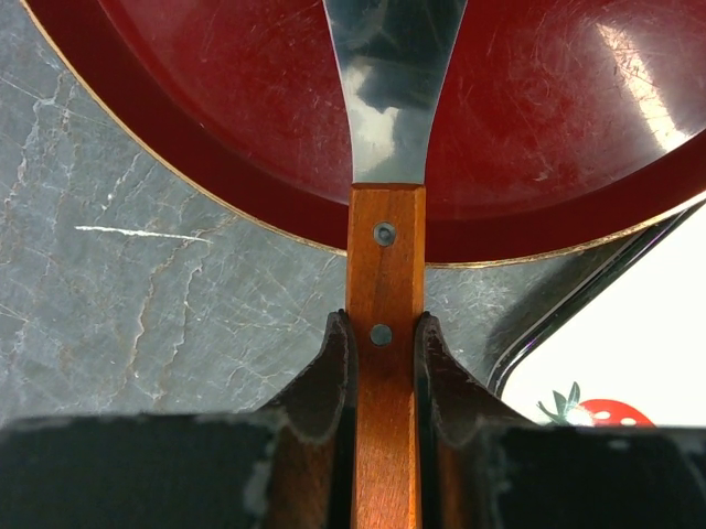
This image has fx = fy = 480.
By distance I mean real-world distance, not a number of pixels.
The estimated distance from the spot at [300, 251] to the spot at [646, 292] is 148 millimetres.
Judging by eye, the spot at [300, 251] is 217 millimetres from the camera.
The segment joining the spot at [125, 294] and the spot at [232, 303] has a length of 58 millimetres.
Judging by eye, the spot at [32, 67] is 211 millimetres from the camera.
